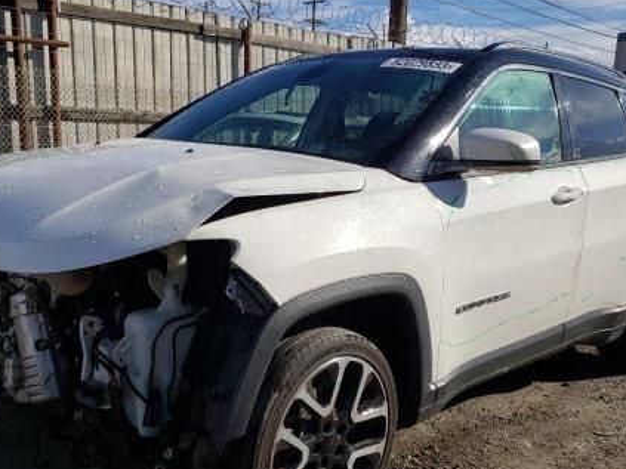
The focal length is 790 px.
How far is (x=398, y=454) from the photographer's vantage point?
3.71 m

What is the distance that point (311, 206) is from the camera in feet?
9.07

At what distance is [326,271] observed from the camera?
2719mm

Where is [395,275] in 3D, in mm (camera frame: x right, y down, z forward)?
(310, 156, 2948)

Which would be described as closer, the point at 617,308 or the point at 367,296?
the point at 367,296

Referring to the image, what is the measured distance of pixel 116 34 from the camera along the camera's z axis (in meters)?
9.99

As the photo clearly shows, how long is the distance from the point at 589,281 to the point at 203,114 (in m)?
2.22

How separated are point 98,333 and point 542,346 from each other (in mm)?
2302

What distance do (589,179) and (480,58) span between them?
95cm

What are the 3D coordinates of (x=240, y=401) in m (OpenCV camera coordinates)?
(-0.23, 0.53, 2.49)

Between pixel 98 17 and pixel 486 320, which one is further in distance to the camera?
pixel 98 17

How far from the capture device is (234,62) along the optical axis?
11542 mm

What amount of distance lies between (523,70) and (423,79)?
2.00ft

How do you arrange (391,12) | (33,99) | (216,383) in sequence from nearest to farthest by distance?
(216,383) → (33,99) → (391,12)

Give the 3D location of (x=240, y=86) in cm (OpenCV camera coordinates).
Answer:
(-40, -81, 435)

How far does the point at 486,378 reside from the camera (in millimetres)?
3638

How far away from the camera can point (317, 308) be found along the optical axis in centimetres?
268

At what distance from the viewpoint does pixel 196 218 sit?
2422mm

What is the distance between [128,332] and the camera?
2.54 m

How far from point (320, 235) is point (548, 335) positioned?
1777 millimetres

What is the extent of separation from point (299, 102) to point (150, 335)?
172 cm

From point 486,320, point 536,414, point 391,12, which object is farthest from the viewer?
point 391,12

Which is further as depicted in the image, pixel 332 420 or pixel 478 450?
pixel 478 450
